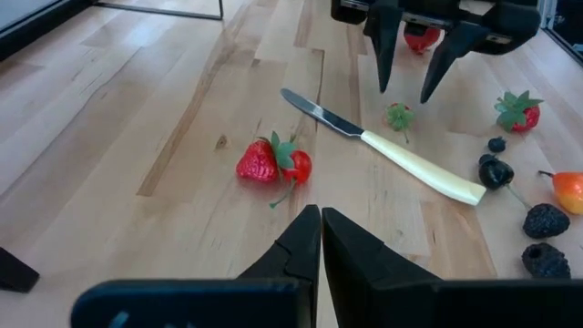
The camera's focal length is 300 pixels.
- Hit the knife at (460, 189) from its right side, as seen in the image: would it move toward the picture's middle?
= yes
- After a horizontal flip of the image, would the small red fruit at (256, 169) sit on the right side of the knife at (460, 189)?
= yes
- Counting objects from the left edge of the photo, would the small red fruit at (256, 169) be counted before the strawberry at (519, 108)?
= yes
- Measuring sideways from the strawberry at (519, 108), which edge of the frame, right or left, could a ruler reach in the shortest distance?
= right
